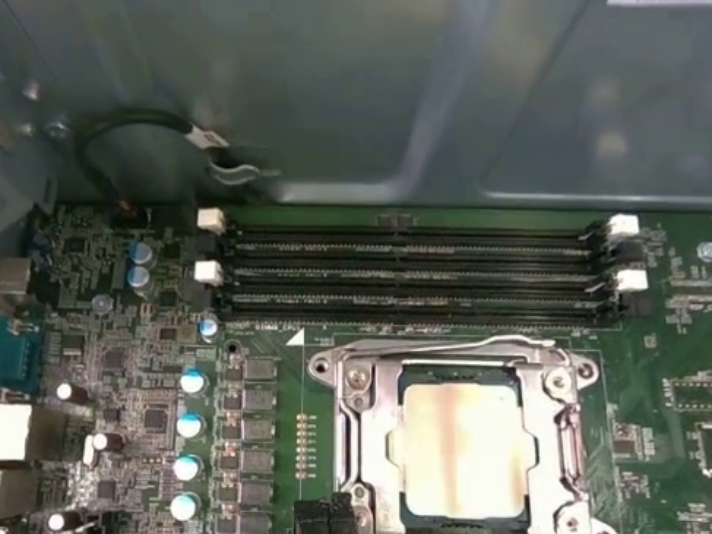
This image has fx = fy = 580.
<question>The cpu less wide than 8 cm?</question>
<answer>Yep.</answer>
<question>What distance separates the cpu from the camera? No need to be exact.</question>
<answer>19 cm, roughly.</answer>
